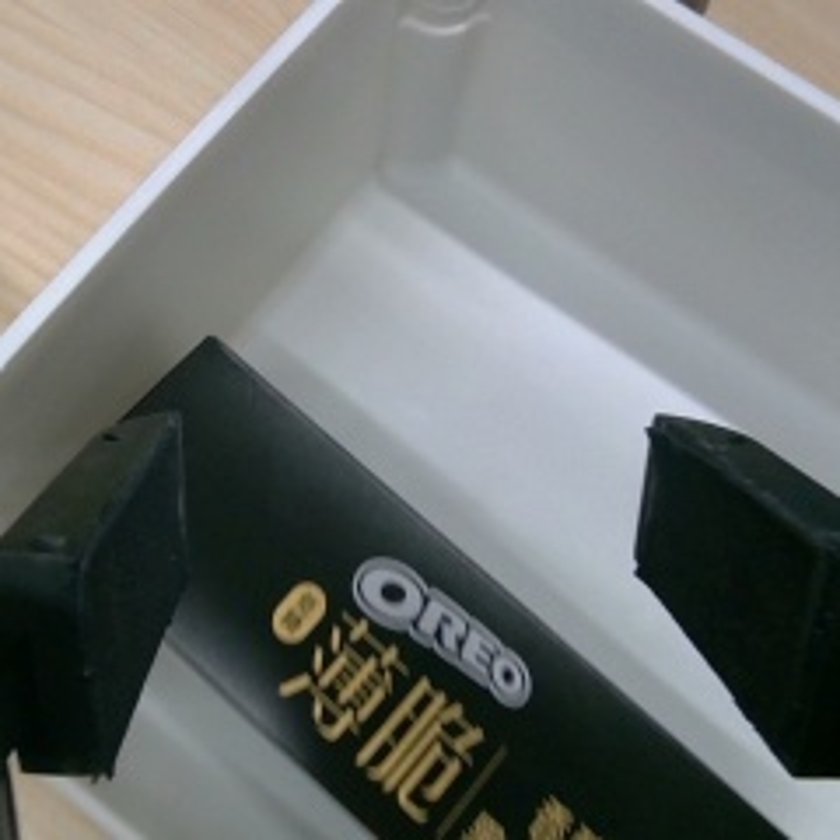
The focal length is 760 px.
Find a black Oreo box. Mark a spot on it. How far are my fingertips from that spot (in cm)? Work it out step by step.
Where the fingertips would meet: pixel (408, 463), depth ≈ 11.2 cm
Black Oreo box: pixel (404, 677), depth ≈ 15.7 cm
Ahead = object depth - fingertip depth = 15.7 - 11.2 = 4.5 cm
Right of the fingertips ≈ 0.3 cm
Down from the fingertips ≈ 4.7 cm
Total distance = sqrt(ahead^2 + right^2 + down^2) = sqrt(4.5^2 + 0.3^2 + 4.7^2) = 6.5 cm
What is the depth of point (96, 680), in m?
0.07
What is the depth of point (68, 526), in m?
0.07
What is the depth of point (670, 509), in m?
0.10
